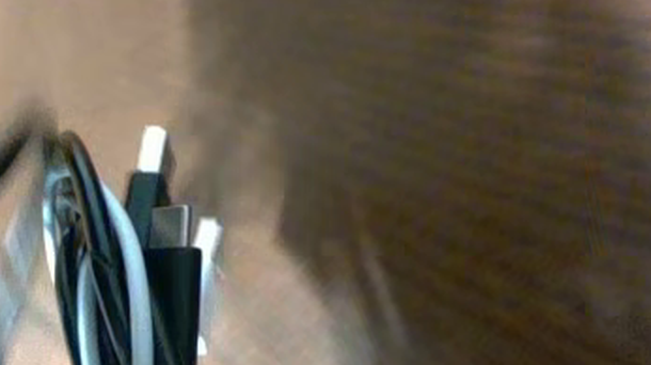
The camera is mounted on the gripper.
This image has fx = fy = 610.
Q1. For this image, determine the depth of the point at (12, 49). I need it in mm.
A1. 306

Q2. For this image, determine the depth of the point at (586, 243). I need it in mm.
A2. 97

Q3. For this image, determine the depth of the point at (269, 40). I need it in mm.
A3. 155

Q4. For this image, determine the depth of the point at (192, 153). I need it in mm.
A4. 172

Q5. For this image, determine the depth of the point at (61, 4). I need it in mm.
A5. 262

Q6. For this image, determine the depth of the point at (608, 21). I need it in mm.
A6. 100

